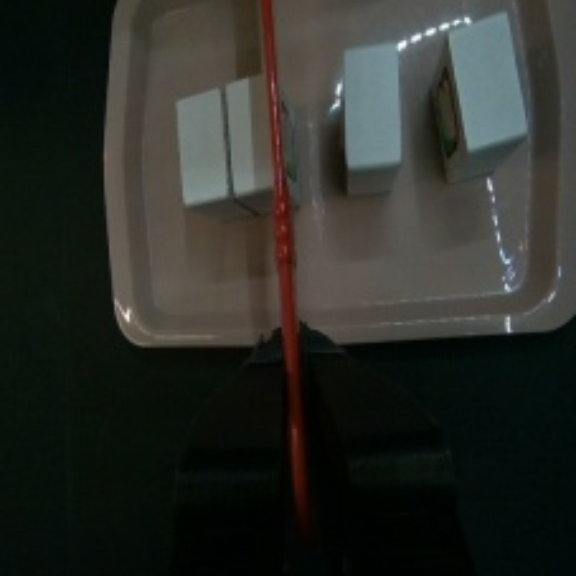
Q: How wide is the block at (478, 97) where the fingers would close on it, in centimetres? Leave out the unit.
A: 3.5
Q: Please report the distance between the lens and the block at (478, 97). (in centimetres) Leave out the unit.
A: 15.2
